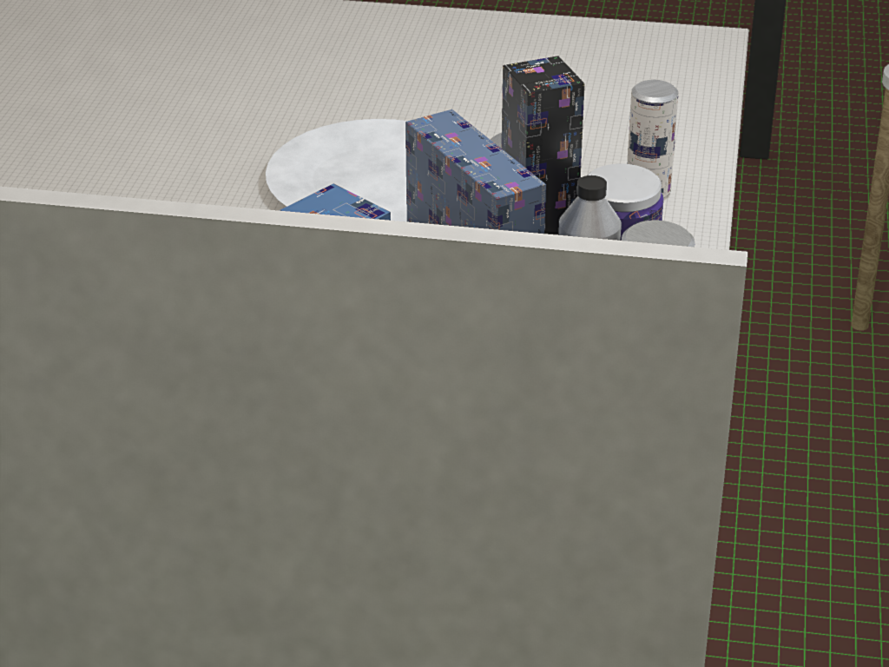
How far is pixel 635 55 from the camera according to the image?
8.148 feet

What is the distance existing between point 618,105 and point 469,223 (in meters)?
0.502

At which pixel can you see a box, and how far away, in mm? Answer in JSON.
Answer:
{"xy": [545, 128], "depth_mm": 1977}

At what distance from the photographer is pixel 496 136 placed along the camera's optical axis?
222.4 centimetres

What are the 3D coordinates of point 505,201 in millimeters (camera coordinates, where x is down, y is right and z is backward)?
(-133, 61, -1873)

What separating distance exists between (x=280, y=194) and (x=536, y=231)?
1.226ft

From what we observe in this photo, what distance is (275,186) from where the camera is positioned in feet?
7.121

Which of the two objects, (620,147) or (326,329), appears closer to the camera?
(326,329)

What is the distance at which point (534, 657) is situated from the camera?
1567 millimetres

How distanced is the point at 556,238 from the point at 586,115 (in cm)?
101.5

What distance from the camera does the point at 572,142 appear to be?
200.0 centimetres

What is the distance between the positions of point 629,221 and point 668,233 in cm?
8.5

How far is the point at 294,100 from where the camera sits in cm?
237.8

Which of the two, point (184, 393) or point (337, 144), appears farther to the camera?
point (337, 144)

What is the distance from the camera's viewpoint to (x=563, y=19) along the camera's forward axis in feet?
8.450

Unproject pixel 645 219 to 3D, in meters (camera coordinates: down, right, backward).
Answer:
(-0.121, 0.213, -1.979)

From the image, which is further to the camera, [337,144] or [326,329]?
[337,144]

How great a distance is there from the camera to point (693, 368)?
4.516ft
